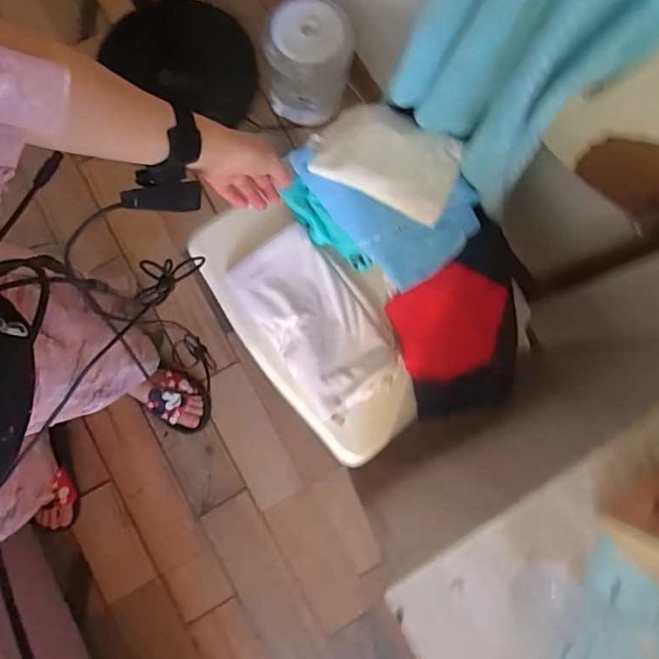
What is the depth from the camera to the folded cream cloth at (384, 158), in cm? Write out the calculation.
Edge pixels: (310, 137), (447, 202)
Real span parallel to the image plane ≈ 21.9 cm
Apparent span = √((447 − 310)² + (202 − 137)²) = 152 px
Focal length ≈ 550 px
Depth = focal length × real span ÷ apparent span = 550 × 21.9 ÷ 152 = 79.2 cm
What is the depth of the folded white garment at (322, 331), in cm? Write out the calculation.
Edge pixels: (244, 254), (359, 404)
Real span parallel to the image plane ≈ 28.2 cm
Apparent span = √((359 − 244)² + (404 − 254)²) = 189 px
Depth = focal length × real span ÷ apparent span = 550 × 28.2 ÷ 189 = 82.1 cm
